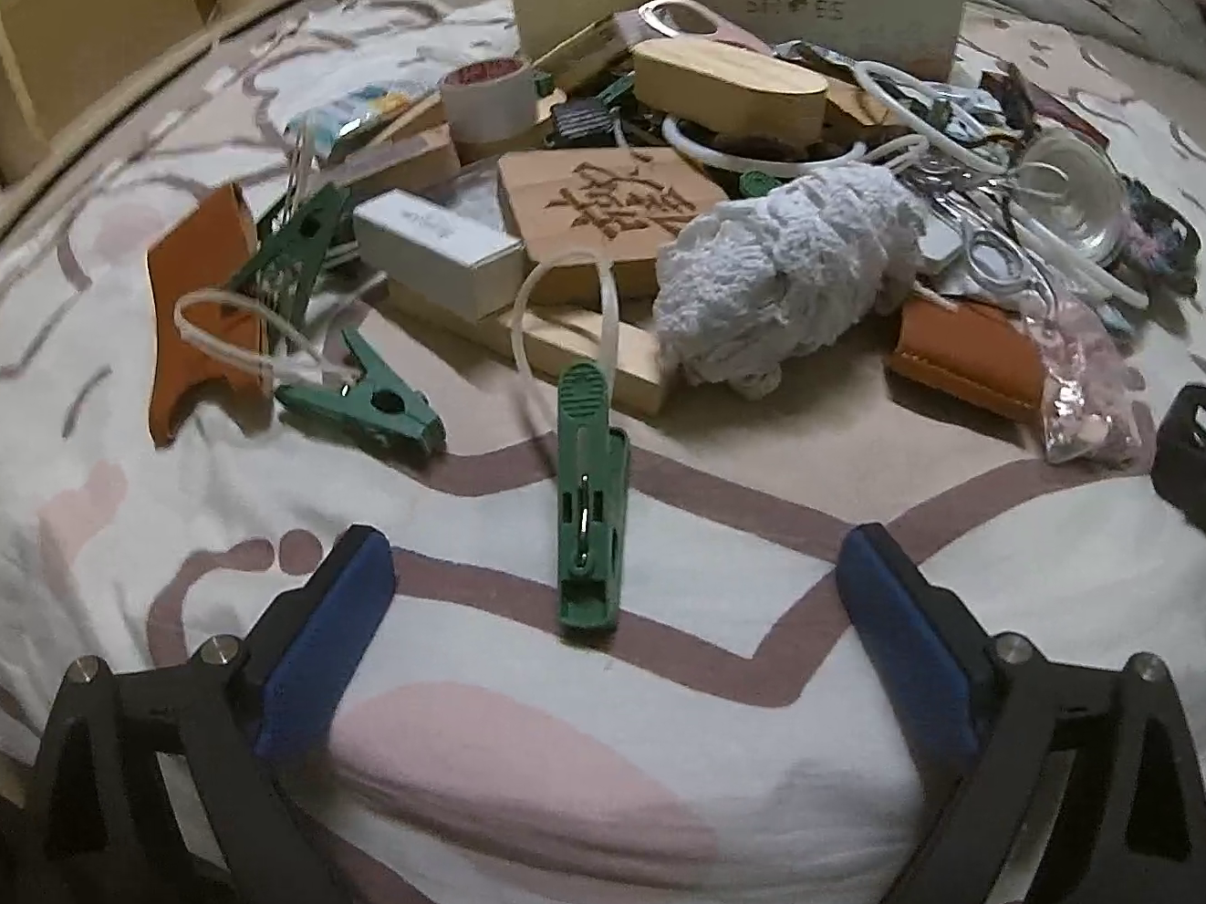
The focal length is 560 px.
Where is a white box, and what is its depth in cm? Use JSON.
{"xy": [466, 266], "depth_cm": 13.9}
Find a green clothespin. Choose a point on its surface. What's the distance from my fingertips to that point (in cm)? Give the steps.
Where the fingertips would meet: at (608, 521), depth ≈ 13.1 cm
Green clothespin: at (593, 476), depth ≈ 10.5 cm
Ahead = object depth - fingertip depth = 10.5 - 13.1 = -2.6 cm
Right of the fingertips ≈ -0.3 cm
Down from the fingertips ≈ -1.6 cm
Straight-line distance = √(ahead² + right² + down²) = √((-2.6)² + (-0.3)² + (-1.6)²) = 3.1 cm
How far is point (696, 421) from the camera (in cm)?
13.5
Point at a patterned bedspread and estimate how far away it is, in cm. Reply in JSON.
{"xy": [709, 773], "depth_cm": 7.6}
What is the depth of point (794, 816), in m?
0.068
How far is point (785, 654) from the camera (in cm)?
9.2
